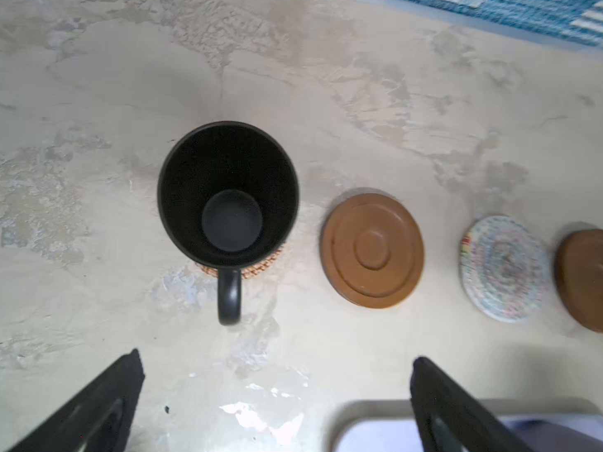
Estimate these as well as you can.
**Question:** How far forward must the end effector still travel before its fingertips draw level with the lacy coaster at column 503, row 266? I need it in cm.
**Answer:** 18.1

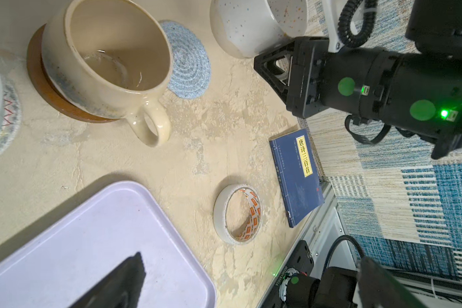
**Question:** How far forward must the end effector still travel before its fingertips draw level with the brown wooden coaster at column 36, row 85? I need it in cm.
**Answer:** 15.5

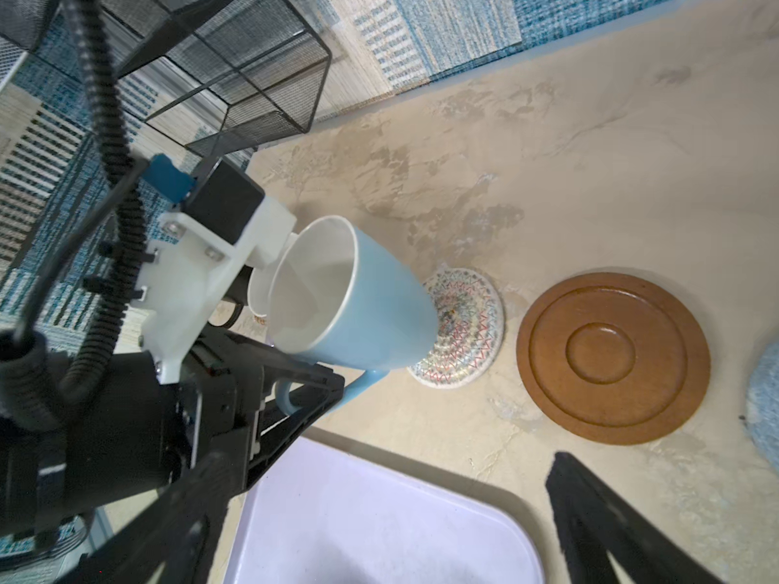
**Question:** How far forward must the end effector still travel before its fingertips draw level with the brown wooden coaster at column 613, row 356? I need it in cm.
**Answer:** 11.5

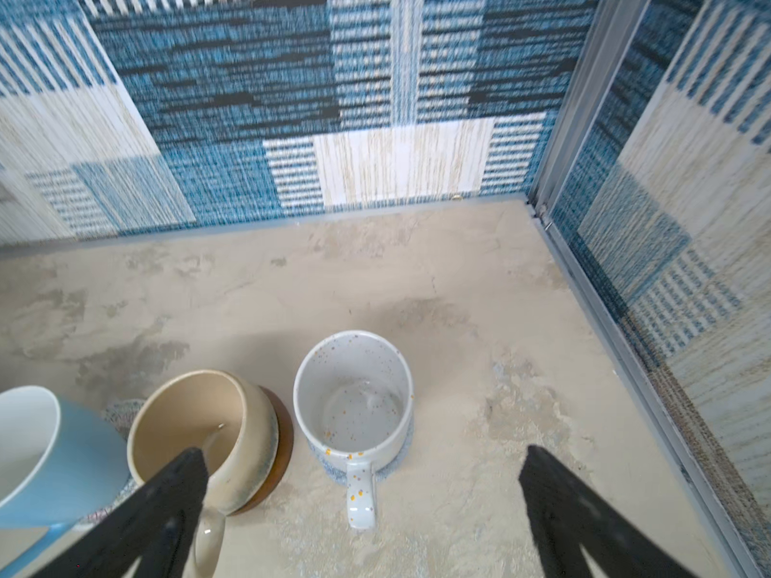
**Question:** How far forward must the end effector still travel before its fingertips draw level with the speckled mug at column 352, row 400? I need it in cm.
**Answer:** 17.9

